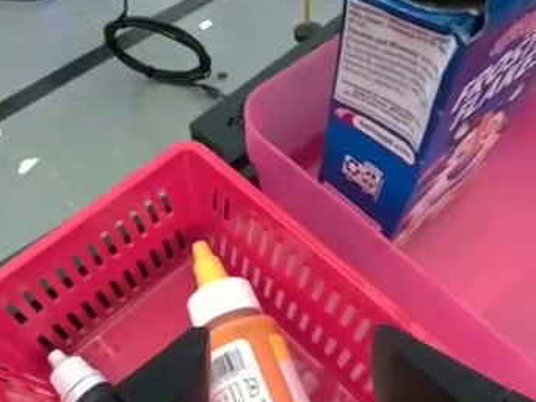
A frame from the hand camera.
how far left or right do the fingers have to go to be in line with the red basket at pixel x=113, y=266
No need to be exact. 62 mm to the left
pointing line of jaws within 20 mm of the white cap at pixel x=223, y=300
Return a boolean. False
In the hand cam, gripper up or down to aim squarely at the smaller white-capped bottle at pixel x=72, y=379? Down
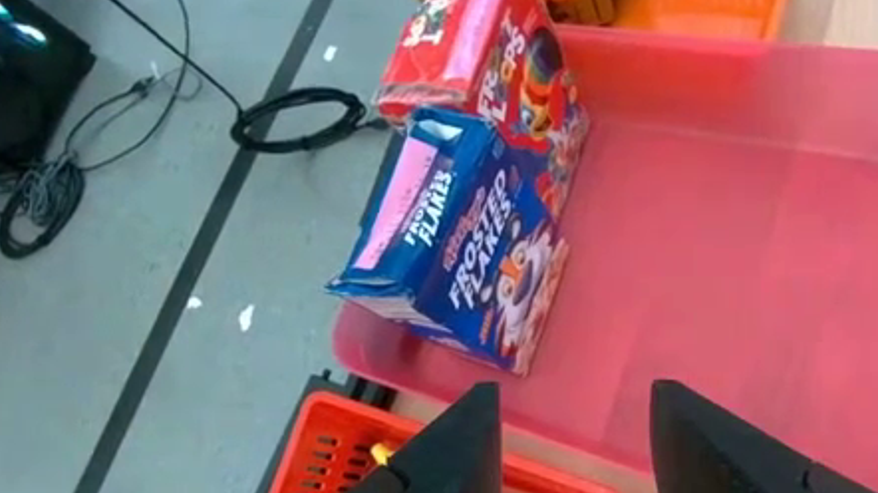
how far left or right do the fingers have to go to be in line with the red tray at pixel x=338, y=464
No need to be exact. 94 mm to the left
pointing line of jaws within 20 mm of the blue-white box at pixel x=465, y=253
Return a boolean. False
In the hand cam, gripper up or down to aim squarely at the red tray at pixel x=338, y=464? Down
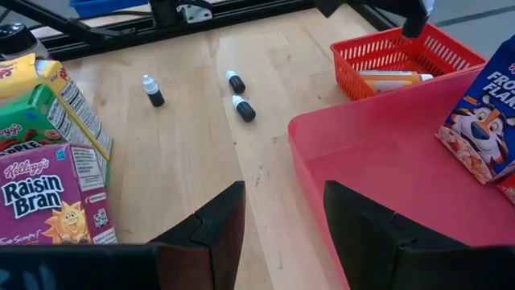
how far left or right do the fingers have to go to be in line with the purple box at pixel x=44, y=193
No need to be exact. 185 mm to the left
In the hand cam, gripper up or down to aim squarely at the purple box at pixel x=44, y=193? Down
